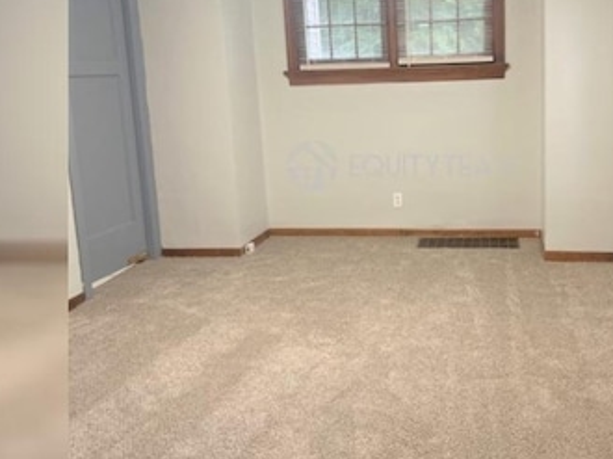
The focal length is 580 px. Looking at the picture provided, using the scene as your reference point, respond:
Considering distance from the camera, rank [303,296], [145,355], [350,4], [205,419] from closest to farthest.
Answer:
[205,419]
[145,355]
[303,296]
[350,4]

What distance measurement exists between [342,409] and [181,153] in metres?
2.61

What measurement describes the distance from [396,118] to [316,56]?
2.58 ft

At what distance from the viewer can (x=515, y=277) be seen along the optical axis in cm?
352

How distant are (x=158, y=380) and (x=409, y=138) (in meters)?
2.52

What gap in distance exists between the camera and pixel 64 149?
0.52 m

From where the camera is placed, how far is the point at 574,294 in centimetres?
318

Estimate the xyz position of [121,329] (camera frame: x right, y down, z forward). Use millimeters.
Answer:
(-937, 505, 3339)

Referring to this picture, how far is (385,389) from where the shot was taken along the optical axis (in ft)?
8.07

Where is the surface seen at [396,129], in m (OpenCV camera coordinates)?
(0.70, -0.78, 4.37)

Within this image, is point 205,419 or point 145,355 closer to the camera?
point 205,419

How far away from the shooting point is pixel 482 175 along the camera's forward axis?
428cm

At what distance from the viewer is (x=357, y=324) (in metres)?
3.13

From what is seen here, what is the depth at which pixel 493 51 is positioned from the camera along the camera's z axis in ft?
13.0

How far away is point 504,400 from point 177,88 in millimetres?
3103

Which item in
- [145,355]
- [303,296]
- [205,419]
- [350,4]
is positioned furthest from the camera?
[350,4]

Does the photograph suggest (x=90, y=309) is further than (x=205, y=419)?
Yes

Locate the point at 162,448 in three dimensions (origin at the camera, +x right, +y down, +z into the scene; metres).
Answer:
(-0.48, 0.76, 2.26)

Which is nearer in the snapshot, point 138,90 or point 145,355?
point 145,355

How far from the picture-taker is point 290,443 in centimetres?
219

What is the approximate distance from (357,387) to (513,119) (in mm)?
2525

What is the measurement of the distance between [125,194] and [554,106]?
2.97 meters

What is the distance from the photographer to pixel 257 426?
2.32 meters
